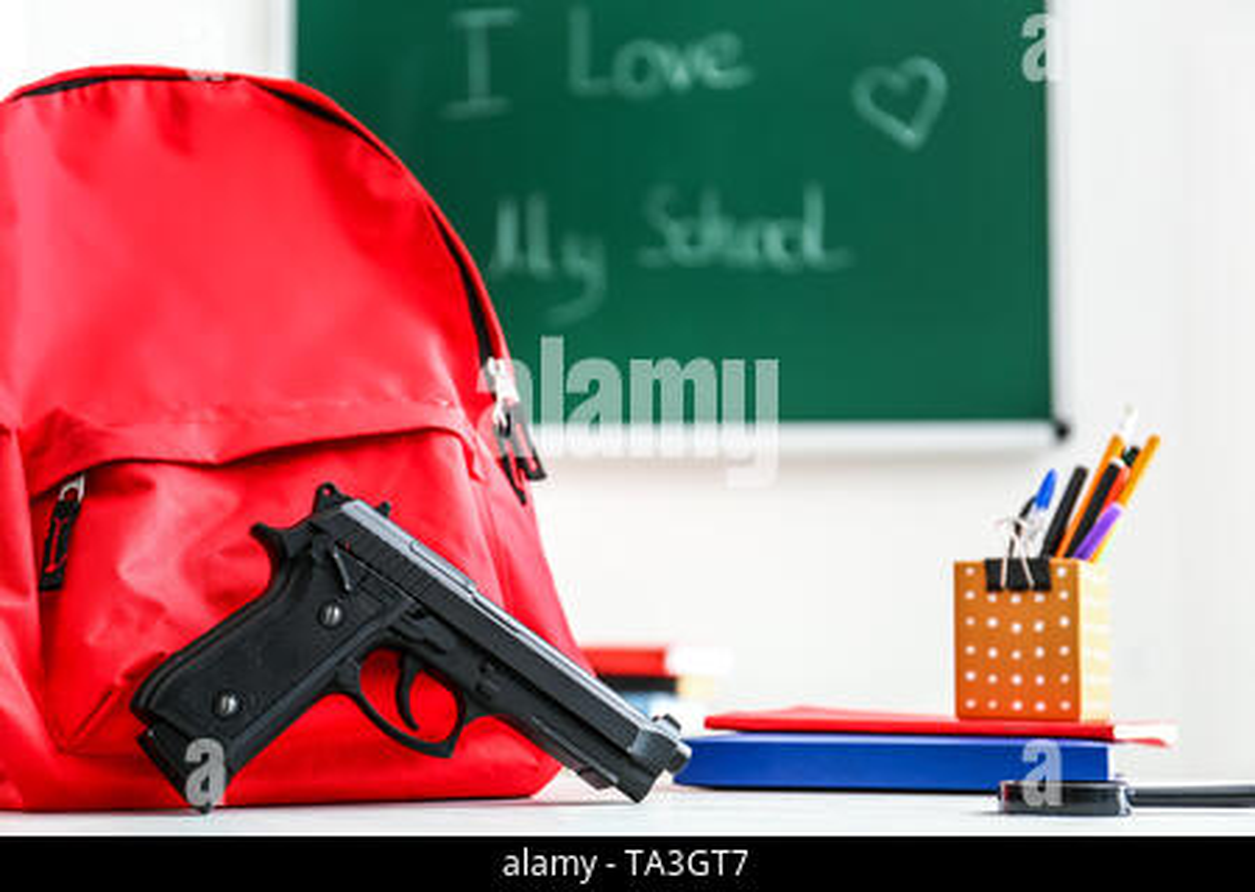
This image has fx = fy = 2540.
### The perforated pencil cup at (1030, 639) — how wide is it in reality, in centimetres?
8.7 cm wide.

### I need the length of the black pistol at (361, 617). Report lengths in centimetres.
It measures roughly 22.6 cm.

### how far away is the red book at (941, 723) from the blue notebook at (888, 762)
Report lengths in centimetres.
Straight line: 5.7 cm.

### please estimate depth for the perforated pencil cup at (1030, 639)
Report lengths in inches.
It's roughly 50.5 in from the lens.

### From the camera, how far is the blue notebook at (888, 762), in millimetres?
It's roughly 1228 mm from the lens.

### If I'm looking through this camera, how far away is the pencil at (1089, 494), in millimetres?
It's 1329 mm away.

